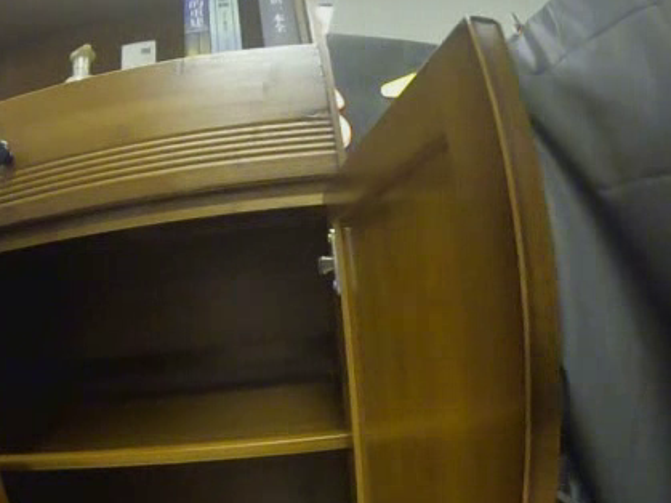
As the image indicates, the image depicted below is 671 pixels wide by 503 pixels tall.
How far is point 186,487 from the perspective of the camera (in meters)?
0.770

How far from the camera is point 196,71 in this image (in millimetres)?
446

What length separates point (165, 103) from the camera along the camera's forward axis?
438 mm

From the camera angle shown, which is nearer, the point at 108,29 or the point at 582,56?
the point at 108,29

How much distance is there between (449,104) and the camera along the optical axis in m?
0.159

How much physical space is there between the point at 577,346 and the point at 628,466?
0.325 meters

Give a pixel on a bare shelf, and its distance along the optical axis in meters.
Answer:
(176, 426), 0.470 meters

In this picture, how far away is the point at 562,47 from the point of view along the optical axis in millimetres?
1073

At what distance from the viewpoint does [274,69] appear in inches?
17.72

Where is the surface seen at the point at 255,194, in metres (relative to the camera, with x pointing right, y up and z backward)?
(-0.066, 0.057, -0.435)

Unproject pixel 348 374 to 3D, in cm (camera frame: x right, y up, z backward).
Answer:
(1.1, -10.9, -39.5)

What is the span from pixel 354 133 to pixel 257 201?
967 millimetres

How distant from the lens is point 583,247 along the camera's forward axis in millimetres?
1069

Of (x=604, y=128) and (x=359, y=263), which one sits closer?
(x=359, y=263)

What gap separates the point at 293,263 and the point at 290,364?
0.184 metres

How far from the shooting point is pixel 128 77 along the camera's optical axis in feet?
1.450

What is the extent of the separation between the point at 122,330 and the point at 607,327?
3.109 ft

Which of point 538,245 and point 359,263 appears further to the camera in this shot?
point 359,263
